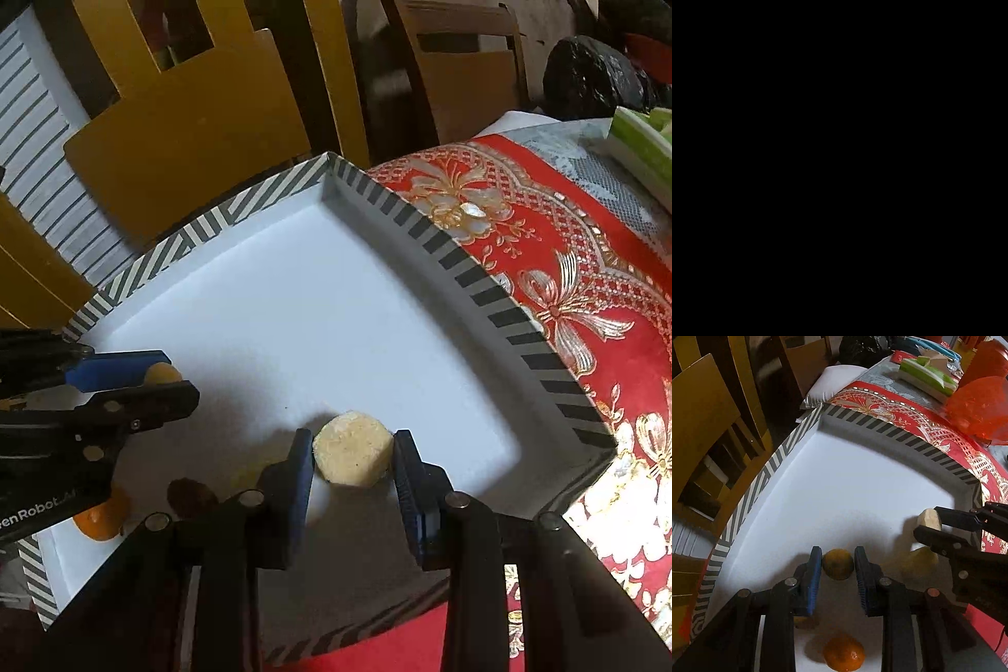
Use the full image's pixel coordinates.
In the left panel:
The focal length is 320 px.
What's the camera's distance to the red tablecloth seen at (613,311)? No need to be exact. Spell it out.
Thirteen centimetres.
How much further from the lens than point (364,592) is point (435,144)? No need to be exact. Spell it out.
Forty-six centimetres.
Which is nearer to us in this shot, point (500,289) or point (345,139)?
Point (500,289).
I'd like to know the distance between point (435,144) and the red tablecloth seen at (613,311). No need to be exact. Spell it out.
Fifty-eight centimetres.
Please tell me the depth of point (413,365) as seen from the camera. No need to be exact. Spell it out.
Fourteen centimetres.
